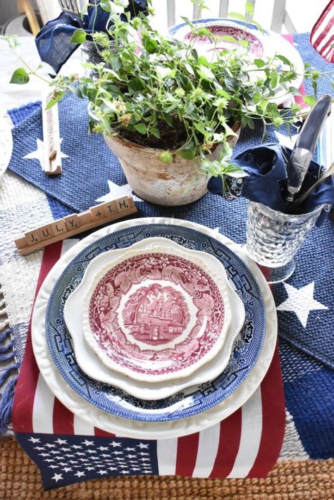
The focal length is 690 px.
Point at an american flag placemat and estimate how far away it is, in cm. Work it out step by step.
Position in the image: (131, 455)
Edge pixels: (13, 420), (281, 445)
Span in the image = sqrt((281 - 13)^2 + (445 - 420)^2) = 269 px
True span: about 34.1 cm
Depth = focal length * true span / span in the image = 690 * 34.1 / 269 = 87.5 cm
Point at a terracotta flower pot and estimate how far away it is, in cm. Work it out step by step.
Position in the image: (161, 173)
Edge pixels: (107, 144), (206, 186)
Span in the image = sqrt((206 - 107)^2 + (186 - 144)^2) = 108 px
True span: about 14.8 cm
Depth = focal length * true span / span in the image = 690 * 14.8 / 108 = 94.6 cm
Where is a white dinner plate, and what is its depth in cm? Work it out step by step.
Position in the image: (135, 425)
Edge pixels: (34, 351), (273, 353)
Span in the image = sqrt((273 - 34)^2 + (353 - 351)^2) = 239 px
True span: about 28.7 cm
Depth = focal length * true span / span in the image = 690 * 28.7 / 239 = 82.9 cm
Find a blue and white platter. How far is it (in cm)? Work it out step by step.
Position in the image: (185, 396)
Edge pixels: (46, 331), (263, 325)
Span in the image = sqrt((263 - 46)^2 + (331 - 325)^2) = 217 px
True span: about 27.0 cm
Depth = focal length * true span / span in the image = 690 * 27.0 / 217 = 85.9 cm
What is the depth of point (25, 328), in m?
0.92
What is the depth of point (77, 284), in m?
0.90
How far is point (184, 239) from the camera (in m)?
0.95
